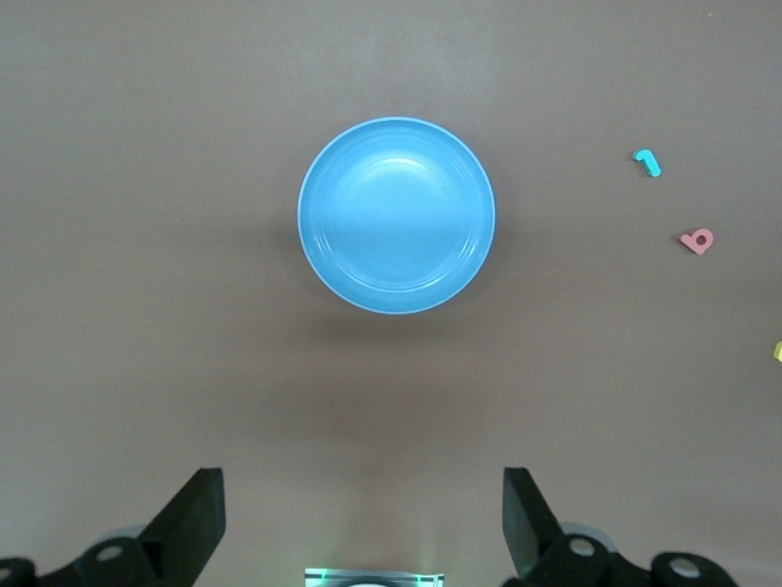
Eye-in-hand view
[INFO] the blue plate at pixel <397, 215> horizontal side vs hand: right
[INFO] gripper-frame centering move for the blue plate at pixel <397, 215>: right: 1.3 centimeters; up: 11.9 centimeters
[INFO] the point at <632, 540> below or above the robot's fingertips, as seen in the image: below
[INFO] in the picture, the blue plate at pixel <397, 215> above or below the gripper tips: above
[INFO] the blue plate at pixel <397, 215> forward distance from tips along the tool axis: 33.9 centimeters
